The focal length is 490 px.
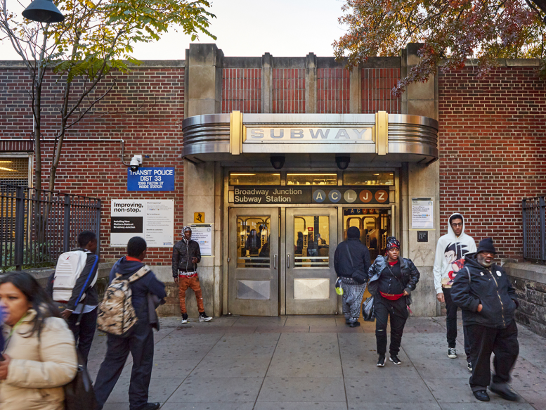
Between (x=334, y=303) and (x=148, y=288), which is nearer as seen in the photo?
(x=148, y=288)

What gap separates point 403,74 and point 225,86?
3.67 metres

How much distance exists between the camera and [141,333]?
4661mm

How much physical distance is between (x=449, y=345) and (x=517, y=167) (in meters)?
4.92

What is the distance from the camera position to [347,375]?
5.95 m

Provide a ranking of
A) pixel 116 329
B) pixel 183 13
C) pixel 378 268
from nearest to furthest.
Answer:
pixel 116 329
pixel 378 268
pixel 183 13

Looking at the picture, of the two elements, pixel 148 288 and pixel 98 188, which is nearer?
pixel 148 288

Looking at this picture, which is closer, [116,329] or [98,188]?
[116,329]

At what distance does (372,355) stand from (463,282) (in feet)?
7.66

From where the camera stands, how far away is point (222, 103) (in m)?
10.3

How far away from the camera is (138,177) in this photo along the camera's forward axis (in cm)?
1017

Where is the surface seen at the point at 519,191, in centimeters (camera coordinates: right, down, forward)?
(501, -27, 987)

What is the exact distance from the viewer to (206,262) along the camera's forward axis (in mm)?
9894

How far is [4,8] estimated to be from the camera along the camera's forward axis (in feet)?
30.6

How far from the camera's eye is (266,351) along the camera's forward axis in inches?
284

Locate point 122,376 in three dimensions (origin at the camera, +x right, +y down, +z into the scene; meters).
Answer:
(-1.84, 2.11, 6.12)

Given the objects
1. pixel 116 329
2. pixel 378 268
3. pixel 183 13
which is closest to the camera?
pixel 116 329

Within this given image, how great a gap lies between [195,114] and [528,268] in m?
6.86

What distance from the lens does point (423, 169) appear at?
9910 millimetres

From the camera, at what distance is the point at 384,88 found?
10.2 metres

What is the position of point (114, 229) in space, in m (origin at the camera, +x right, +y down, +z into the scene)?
(-3.22, 0.50, 10.13)

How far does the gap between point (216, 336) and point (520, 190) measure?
263 inches

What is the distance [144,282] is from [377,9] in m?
7.51
